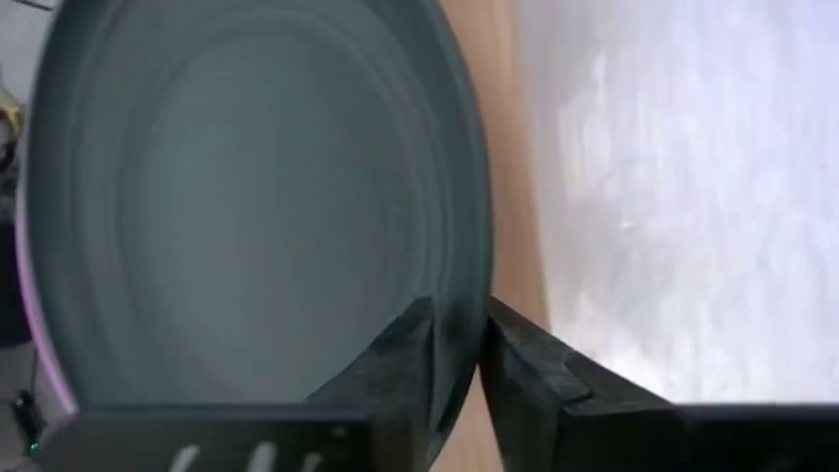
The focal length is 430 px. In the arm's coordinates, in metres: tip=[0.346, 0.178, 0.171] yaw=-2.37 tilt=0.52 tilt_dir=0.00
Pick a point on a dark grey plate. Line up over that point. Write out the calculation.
Dark grey plate: pixel (254, 194)
Where the gripper would land: (539, 273)
Error right in the picture: about -0.074 m
Error up in the picture: about 0.034 m
Picture right, in the arm's axes = (cos(yaw), sin(yaw)) = (cos(-2.37), sin(-2.37)) = (-0.717, -0.697)
Picture up, in the arm's axes = (-sin(yaw), cos(yaw)) = (0.697, -0.717)
Move = error right * picture right + error up * picture up = -0.074 * (-0.717, -0.697) + 0.034 * (0.697, -0.717) = (0.077, 0.027) m
New position = tip + move = (0.346, 0.178) + (0.077, 0.027) = (0.423, 0.205) m
Distance to move = sqrt(0.077^2 + 0.027^2) = 0.082 m
Lined up already (within 0.02 m)? 0.082 >= 0.02, so no
